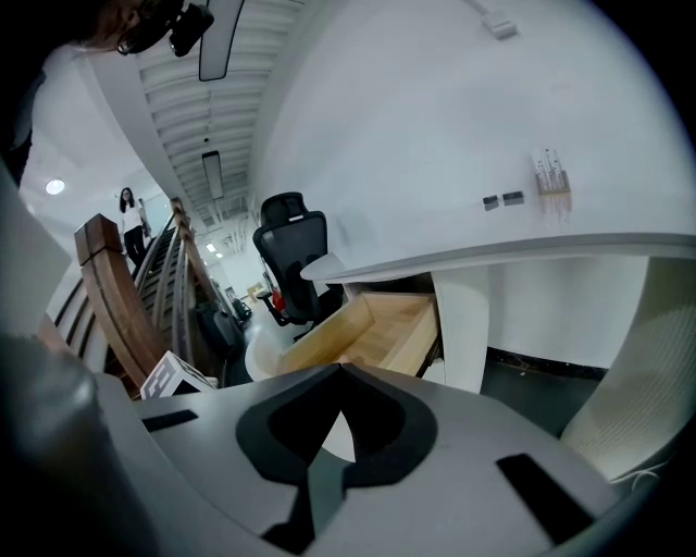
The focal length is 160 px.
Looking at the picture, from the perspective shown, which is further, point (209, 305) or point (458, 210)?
point (209, 305)

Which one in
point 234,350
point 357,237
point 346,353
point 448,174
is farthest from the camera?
point 234,350

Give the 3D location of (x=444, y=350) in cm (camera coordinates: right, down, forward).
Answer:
(20.5, 14.7, 30.2)

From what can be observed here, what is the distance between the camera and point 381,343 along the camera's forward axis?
0.39 meters

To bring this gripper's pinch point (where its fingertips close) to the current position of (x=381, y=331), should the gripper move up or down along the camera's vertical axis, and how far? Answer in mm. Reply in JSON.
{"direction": "down", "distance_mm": 83}

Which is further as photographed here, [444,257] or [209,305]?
[209,305]

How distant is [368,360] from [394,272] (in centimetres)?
25.6

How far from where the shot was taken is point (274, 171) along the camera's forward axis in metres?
1.48

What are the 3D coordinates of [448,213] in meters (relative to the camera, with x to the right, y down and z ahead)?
(0.389, -0.259, 0.545)

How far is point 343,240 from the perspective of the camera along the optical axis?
1.14 meters

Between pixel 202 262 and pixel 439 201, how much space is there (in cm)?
273.7

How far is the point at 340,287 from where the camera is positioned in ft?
3.83

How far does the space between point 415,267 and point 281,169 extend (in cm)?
175.5

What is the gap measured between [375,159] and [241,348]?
2247mm

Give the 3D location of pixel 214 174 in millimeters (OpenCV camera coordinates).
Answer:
(-1665, -1344, 1512)

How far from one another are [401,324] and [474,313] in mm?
174

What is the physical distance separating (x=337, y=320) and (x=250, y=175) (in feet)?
9.48

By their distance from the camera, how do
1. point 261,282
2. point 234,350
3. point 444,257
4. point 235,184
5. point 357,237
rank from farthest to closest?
point 261,282 > point 235,184 > point 234,350 > point 357,237 > point 444,257

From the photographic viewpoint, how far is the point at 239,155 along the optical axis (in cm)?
176.4

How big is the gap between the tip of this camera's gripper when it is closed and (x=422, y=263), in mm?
124

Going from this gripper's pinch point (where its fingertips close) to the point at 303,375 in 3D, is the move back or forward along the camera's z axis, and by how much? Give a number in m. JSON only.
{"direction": "back", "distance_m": 0.020}

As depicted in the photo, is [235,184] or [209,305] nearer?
[209,305]

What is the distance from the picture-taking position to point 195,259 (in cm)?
174.7

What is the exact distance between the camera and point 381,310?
0.44 meters

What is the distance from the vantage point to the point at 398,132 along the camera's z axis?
1.716 ft

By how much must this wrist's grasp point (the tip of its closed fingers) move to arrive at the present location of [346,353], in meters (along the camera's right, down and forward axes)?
(0.005, 0.130, 0.290)

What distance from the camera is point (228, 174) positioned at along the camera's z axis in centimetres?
204.2
